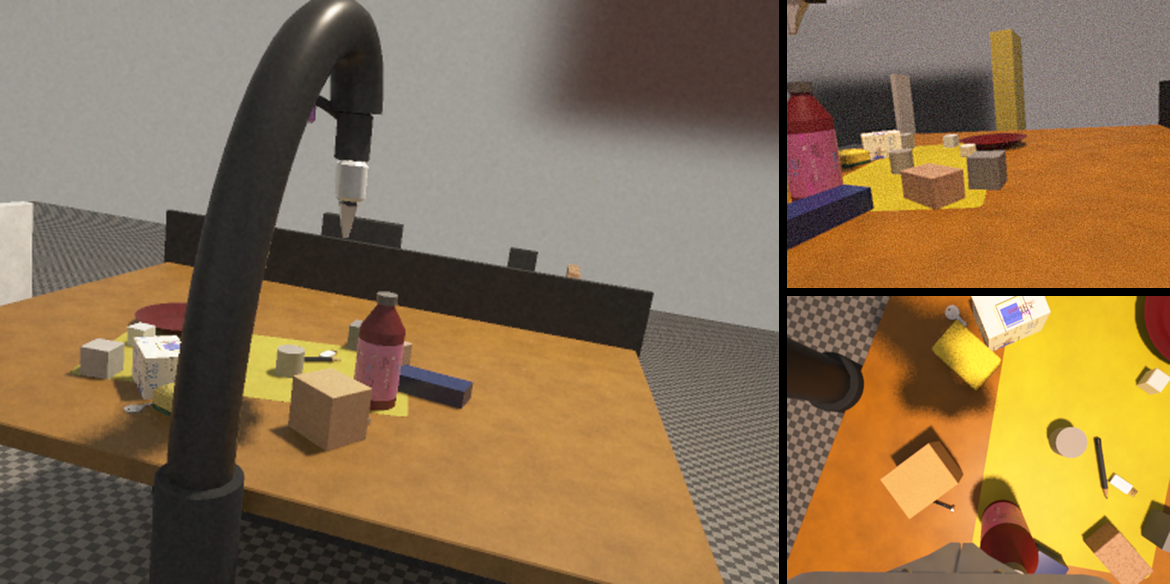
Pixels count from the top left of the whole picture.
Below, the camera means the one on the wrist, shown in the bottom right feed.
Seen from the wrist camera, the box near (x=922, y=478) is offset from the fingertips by 6 cm to the left.
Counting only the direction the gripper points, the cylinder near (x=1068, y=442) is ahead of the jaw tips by 20 cm.
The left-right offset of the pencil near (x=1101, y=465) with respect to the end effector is 19 cm to the right.
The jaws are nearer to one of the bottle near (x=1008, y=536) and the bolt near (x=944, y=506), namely the bottle.
